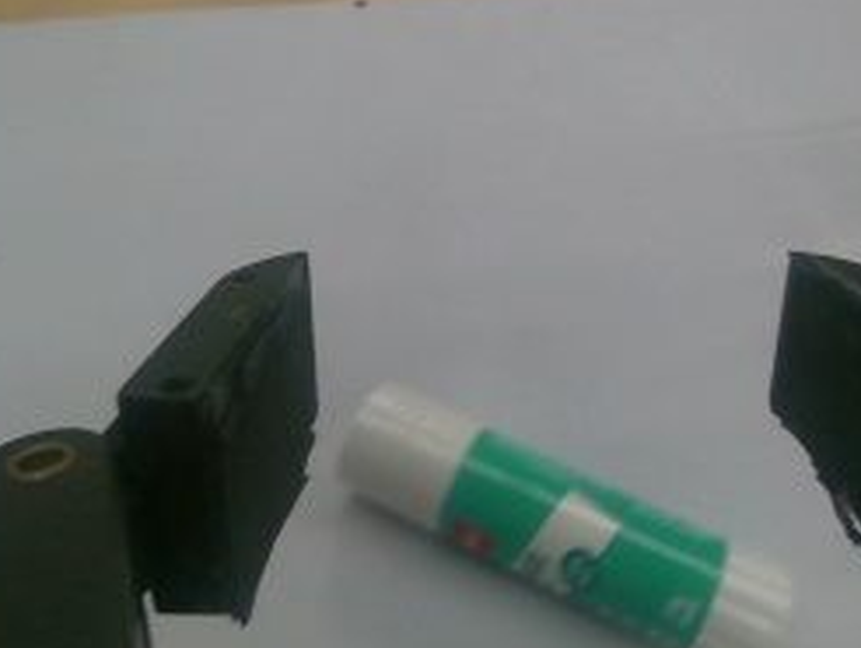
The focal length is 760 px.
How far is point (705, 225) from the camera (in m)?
0.247
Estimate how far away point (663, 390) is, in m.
0.206
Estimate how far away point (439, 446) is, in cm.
16.4
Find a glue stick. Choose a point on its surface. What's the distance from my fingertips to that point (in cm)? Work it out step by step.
Where the fingertips would meet: at (533, 344), depth ≈ 11.4 cm
Glue stick: at (645, 569), depth ≈ 15.1 cm
Forward = object depth - fingertip depth = 15.1 - 11.4 = 3.7 cm
Right of the fingertips ≈ 2.6 cm
Down from the fingertips ≈ 4.7 cm
Straight-line distance = √(forward² + right² + down²) = √(3.7² + 2.6² + 4.7²) = 6.5 cm
